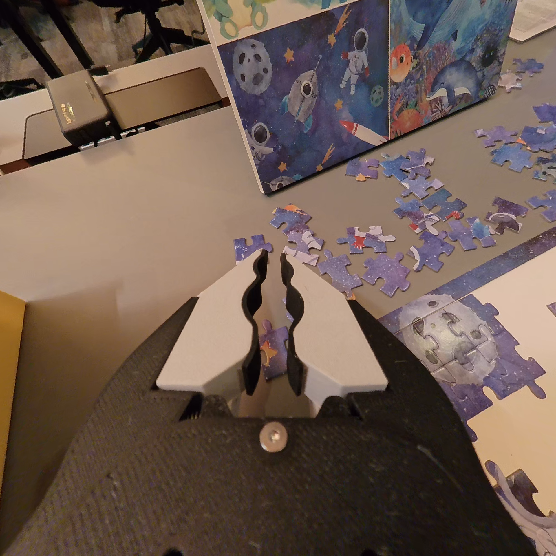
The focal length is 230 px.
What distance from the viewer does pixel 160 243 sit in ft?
0.719

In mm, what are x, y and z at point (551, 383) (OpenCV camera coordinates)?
(177, 69, 151)

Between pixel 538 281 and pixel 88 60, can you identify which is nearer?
pixel 538 281

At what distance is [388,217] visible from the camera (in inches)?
8.48

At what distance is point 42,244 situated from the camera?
22.7 cm

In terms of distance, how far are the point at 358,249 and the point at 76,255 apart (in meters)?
0.260

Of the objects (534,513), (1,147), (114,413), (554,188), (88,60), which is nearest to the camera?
(114,413)

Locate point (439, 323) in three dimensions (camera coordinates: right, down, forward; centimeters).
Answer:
(11.9, 3.4, 17.2)

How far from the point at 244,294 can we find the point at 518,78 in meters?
0.446

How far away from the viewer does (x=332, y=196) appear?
0.757 ft

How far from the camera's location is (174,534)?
38 mm

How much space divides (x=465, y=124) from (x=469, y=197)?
0.364 ft

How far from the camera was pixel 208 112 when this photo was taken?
0.989 feet

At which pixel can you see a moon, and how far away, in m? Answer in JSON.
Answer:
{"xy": [445, 340], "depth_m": 0.167}

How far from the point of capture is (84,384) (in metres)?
0.170

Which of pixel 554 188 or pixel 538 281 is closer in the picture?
pixel 538 281

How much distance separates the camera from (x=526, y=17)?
34.4 centimetres

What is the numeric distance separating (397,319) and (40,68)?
3.061m
